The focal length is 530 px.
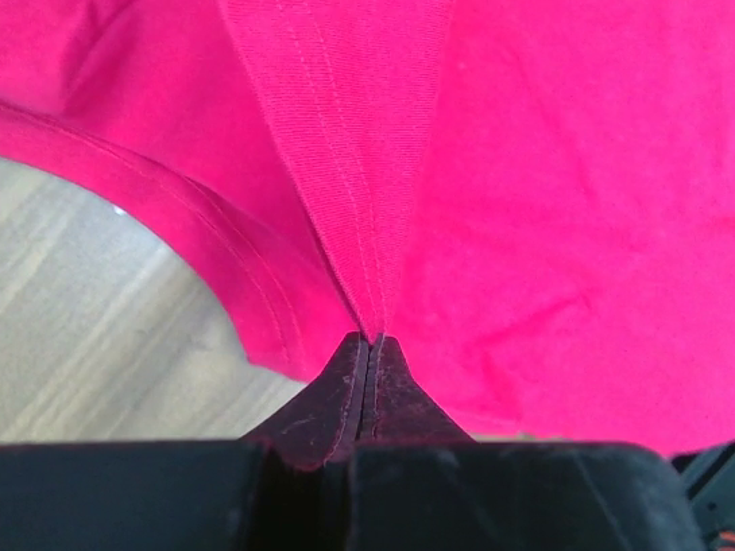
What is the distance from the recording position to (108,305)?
23.3 cm

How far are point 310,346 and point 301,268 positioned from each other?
0.125 feet

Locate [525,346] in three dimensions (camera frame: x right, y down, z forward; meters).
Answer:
(0.082, 0.037, 0.271)

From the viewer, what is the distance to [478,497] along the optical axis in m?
0.03

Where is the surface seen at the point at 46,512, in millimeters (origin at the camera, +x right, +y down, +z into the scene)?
(-19, 14, 32)

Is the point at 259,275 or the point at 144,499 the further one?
the point at 259,275

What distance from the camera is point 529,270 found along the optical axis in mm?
263

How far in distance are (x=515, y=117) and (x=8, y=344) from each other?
245 mm

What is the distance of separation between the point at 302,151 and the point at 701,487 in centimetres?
33.9

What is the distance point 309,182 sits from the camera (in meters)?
0.14

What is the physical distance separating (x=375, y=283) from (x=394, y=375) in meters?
0.04

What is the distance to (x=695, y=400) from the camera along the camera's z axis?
0.30 metres

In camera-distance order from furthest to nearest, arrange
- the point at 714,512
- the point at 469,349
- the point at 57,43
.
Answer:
1. the point at 714,512
2. the point at 469,349
3. the point at 57,43

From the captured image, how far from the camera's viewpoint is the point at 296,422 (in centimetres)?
8.5

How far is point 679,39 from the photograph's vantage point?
252 mm

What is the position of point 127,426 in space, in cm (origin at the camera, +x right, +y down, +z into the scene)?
(-11.1, 7.0, 24.6)

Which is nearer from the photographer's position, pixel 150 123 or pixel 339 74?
pixel 339 74

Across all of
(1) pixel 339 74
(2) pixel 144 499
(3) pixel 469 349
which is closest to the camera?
(2) pixel 144 499

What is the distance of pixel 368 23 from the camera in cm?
14.8

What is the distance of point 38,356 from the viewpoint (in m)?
0.23

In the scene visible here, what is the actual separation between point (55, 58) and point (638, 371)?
312mm

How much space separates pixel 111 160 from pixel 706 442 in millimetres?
351

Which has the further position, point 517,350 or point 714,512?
point 714,512
